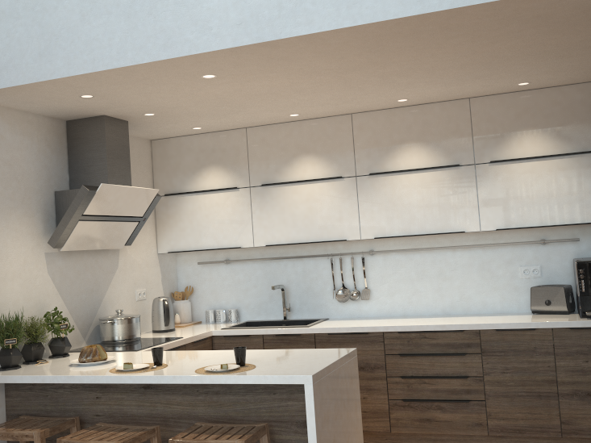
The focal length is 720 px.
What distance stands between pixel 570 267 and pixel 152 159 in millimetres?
3339

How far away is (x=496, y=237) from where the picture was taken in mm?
5301

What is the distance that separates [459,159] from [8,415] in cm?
336

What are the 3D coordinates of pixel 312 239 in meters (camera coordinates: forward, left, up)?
(5.44, -0.13, -0.13)

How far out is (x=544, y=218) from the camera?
4889 millimetres

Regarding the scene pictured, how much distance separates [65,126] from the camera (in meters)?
4.85

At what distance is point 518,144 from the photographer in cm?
495

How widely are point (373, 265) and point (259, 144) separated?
4.26 ft

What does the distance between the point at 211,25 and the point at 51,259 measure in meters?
2.05

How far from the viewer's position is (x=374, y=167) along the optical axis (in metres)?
5.29

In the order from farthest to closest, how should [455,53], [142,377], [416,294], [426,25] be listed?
[416,294]
[455,53]
[142,377]
[426,25]

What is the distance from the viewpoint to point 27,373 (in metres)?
3.85

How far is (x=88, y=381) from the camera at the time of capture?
364 cm

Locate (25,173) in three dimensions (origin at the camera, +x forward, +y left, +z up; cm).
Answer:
(443, 169, 30)

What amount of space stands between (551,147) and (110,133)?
2.99 metres

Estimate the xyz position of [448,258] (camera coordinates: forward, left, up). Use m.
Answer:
(5.42, -1.15, -0.28)

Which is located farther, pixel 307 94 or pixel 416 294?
pixel 416 294

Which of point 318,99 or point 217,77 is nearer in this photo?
point 217,77

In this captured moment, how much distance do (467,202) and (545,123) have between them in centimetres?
74

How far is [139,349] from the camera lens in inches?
177

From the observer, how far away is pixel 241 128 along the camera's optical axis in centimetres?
564

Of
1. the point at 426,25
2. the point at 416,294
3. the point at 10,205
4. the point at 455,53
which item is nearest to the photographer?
the point at 426,25
